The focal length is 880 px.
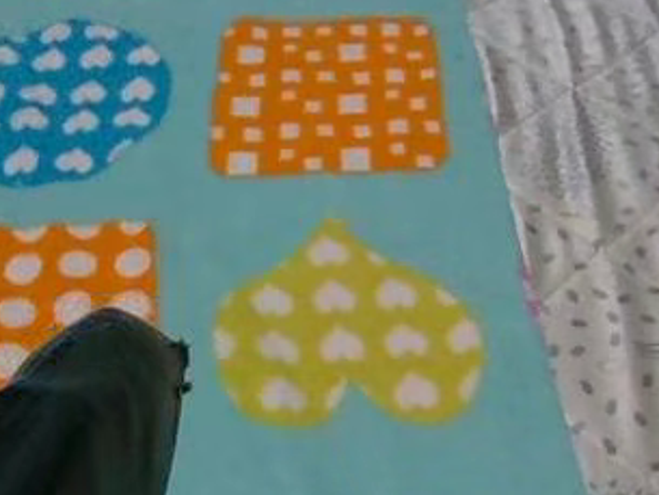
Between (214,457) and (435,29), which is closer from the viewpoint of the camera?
(214,457)

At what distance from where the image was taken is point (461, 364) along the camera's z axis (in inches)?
16.18

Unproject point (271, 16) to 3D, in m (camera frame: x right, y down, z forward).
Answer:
(-0.036, -0.148, 0.591)

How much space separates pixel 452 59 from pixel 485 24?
4.9cm

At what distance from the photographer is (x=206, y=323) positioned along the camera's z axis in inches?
16.90

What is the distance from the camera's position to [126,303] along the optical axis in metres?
0.439

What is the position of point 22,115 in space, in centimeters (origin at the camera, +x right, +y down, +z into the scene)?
(-17.3, -7.4, 52.9)

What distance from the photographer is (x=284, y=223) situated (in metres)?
0.471

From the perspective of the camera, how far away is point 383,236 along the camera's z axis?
464 mm

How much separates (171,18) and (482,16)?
203mm

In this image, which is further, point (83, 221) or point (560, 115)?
point (560, 115)

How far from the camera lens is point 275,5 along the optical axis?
0.598 meters

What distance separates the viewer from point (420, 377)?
40.7 centimetres

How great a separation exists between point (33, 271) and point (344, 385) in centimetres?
16.9

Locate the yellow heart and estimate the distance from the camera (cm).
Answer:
[342, 351], 41.7 cm

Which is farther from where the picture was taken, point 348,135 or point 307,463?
point 348,135

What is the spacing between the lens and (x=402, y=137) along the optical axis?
51.4 centimetres

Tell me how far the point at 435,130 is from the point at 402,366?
16.5 centimetres
